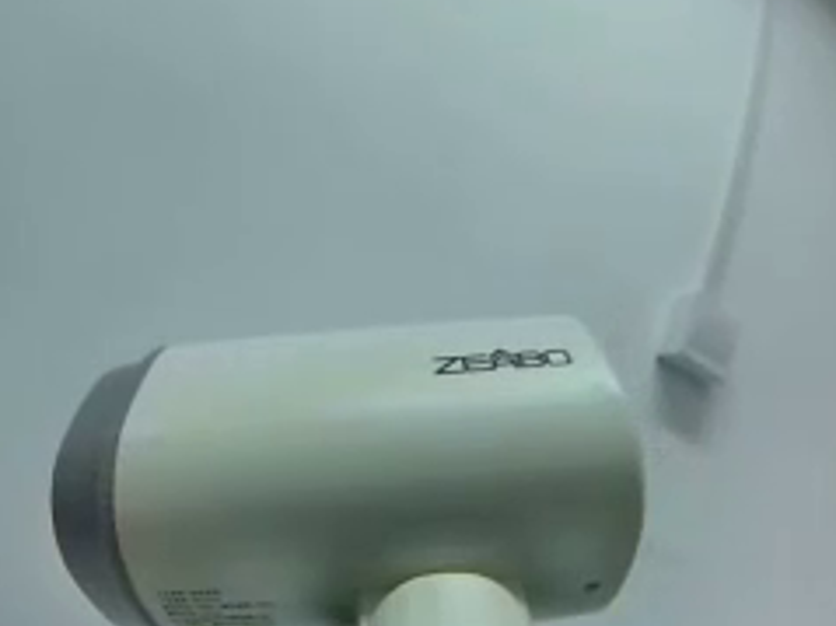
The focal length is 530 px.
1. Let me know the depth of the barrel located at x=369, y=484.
roughly 0.091 metres
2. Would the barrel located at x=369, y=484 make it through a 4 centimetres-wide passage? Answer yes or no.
no
